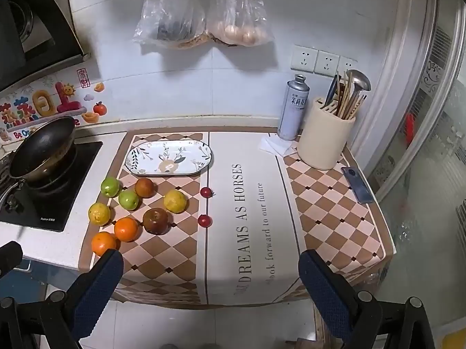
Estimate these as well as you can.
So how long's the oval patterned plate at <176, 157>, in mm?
About 280 mm.
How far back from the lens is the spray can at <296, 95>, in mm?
The camera is 592 mm from the spray can at <296, 95>.
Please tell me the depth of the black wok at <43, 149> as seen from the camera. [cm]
Around 63.7 cm.
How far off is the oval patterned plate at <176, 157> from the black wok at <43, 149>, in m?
Around 0.560 m.
